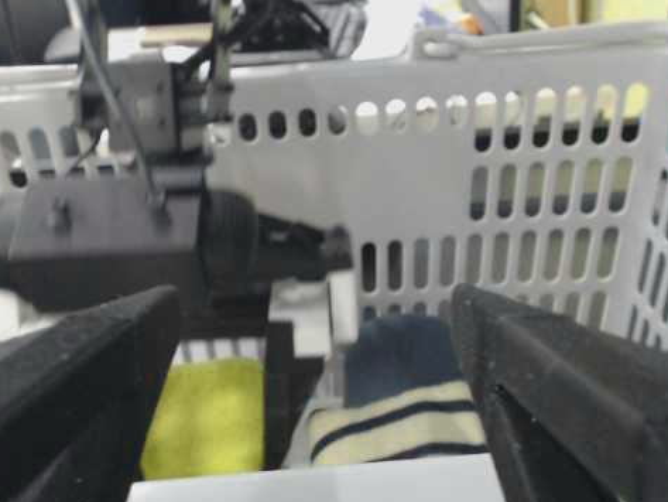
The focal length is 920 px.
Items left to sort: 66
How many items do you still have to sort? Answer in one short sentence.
There are 66 items left to sort.

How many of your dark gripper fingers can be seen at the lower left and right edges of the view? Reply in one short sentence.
Two gripper fingers can be seen.

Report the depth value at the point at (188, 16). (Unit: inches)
12.8 inches

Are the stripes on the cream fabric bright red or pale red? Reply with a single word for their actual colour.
Navy

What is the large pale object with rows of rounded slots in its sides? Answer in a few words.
A plastic basket

